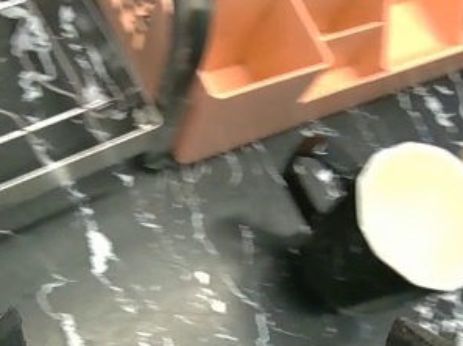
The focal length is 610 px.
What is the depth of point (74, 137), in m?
0.406
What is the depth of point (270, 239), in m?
0.423
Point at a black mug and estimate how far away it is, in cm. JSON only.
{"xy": [412, 229], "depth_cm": 32.1}
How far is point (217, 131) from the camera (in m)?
0.391
